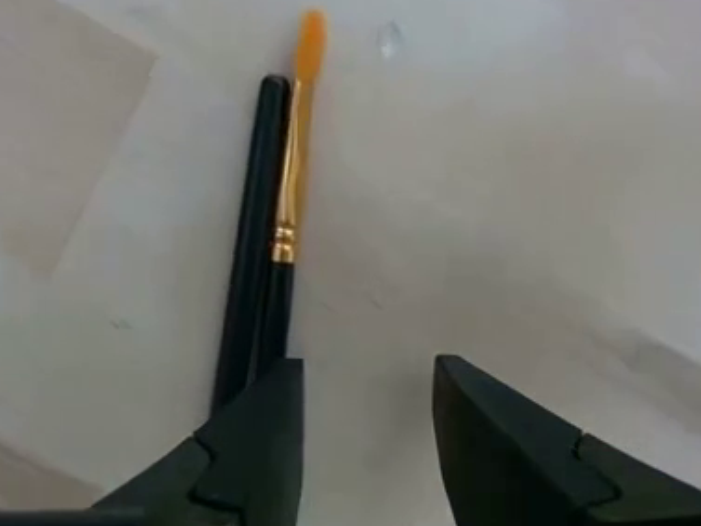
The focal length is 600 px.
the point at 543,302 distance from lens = 11.7 cm
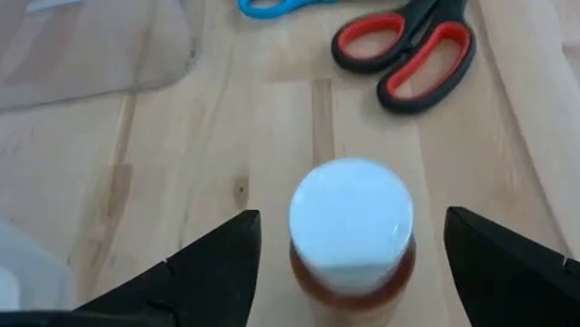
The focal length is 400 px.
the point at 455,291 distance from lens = 16.3 cm
